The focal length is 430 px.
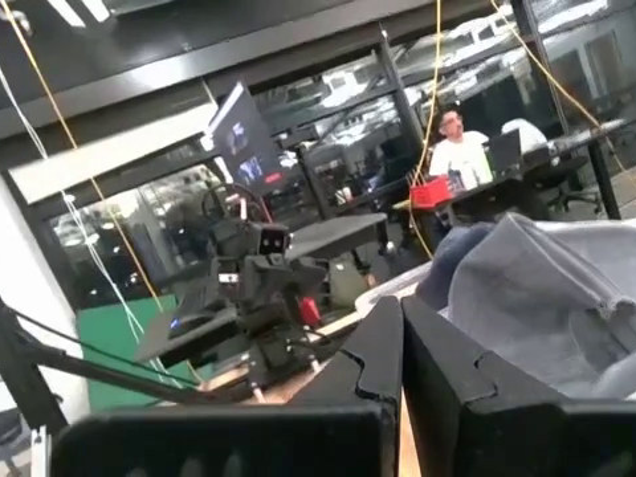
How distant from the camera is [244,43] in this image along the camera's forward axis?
3.566 m

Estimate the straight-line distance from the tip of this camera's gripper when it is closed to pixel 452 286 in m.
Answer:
0.250

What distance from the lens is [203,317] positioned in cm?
120.6

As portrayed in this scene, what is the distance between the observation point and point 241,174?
1489 mm

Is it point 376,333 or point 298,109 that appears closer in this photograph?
point 376,333

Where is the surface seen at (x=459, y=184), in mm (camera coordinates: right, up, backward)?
(829, 314, -2447)

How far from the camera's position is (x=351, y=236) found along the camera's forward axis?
124.5cm

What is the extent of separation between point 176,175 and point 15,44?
1450mm

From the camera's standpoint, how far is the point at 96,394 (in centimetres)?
325.9

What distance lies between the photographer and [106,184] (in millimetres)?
3725

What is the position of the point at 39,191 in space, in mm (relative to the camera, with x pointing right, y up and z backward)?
(-2218, 377, -3673)

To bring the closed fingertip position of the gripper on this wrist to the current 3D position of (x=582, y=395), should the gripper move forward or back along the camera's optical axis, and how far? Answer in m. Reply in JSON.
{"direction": "forward", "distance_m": 0.187}

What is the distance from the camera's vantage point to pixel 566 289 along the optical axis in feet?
0.973

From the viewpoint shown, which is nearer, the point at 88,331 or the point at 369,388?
the point at 369,388

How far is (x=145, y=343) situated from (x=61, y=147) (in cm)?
301.1

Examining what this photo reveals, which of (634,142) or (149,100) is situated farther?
(634,142)

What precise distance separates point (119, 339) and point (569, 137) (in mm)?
3590

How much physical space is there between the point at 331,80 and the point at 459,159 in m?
1.696

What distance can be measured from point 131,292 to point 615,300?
3.943 m

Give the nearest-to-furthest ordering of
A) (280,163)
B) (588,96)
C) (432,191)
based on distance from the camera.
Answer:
1. (280,163)
2. (432,191)
3. (588,96)

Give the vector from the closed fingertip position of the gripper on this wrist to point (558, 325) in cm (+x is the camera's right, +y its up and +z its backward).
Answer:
(16.7, -4.9, -21.1)

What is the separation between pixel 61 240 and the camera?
12.302 ft

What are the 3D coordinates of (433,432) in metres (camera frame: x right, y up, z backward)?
(0.020, -0.034, -0.072)

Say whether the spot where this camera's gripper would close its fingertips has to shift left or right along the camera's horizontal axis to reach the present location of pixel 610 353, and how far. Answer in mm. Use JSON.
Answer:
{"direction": "right", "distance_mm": 199}

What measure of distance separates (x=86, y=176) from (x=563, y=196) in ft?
13.412

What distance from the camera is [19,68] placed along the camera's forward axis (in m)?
3.480

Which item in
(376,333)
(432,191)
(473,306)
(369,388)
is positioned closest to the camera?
(369,388)
